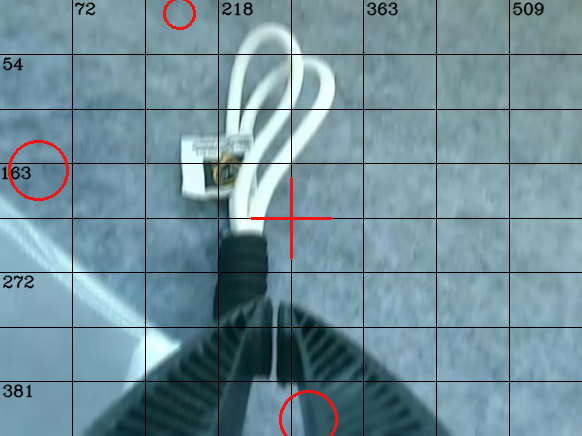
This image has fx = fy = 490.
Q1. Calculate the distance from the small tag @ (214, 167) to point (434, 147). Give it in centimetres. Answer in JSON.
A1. {"estimate_cm": 9.6}

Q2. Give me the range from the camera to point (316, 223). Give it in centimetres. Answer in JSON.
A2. {"estimate_cm": 18.6}

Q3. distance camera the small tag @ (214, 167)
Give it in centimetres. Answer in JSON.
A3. {"estimate_cm": 18.5}

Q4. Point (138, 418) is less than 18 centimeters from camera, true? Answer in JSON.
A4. {"estimate": true}

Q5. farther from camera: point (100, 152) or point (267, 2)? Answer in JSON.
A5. {"estimate": "point (267, 2)"}

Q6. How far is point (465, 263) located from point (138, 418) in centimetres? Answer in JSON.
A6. {"estimate_cm": 14.1}

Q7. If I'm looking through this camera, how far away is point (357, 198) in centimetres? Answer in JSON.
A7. {"estimate_cm": 19.3}

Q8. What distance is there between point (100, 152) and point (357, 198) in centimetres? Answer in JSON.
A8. {"estimate_cm": 10.0}

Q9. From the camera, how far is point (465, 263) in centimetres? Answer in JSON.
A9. {"estimate_cm": 18.8}

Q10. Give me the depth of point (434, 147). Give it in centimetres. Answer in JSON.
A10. {"estimate_cm": 21.1}

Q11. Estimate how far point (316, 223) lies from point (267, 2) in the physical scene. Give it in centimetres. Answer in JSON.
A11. {"estimate_cm": 11.8}

